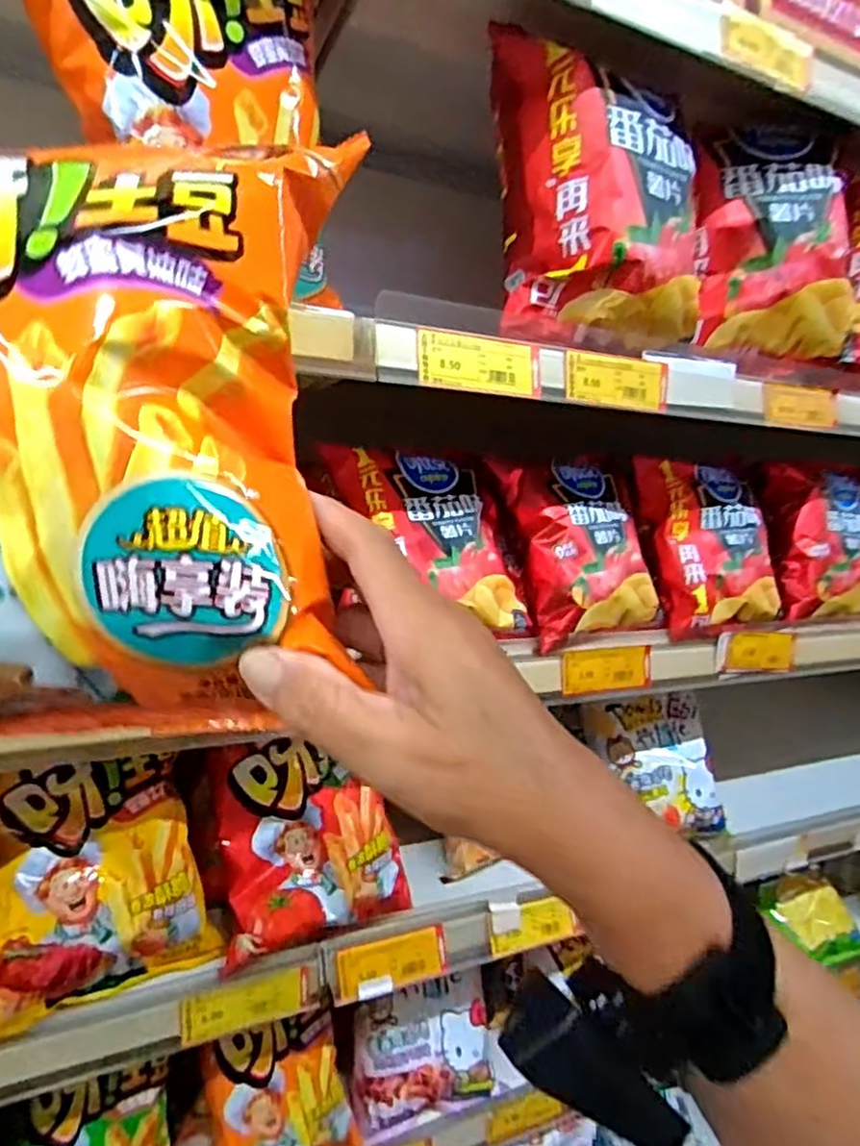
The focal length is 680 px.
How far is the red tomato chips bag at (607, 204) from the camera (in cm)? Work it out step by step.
Opposite edges: (550, 41), (566, 340)
Actual size ≈ 23.1 cm
Apparent size = √((566 − 550)² + (340 − 41)²) = 299 px
Depth = focal length × actual size / apparent size = 680 × 23.1 / 299 = 52.5 cm
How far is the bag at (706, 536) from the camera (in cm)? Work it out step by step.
Opposite edges: (676, 461), (711, 635)
Actual size ≈ 18.1 cm
Apparent size = √((711 − 676)² + (635 − 461)²) = 177 px
Depth = focal length × actual size / apparent size = 680 × 18.1 / 177 = 69.5 cm
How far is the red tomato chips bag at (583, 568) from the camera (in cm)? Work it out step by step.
Opposite edges: (493, 460), (548, 654)
Actual size ≈ 18.9 cm
Apparent size = √((548 − 493)² + (654 − 460)²) = 202 px
Depth = focal length × actual size / apparent size = 680 × 18.9 / 202 = 63.6 cm
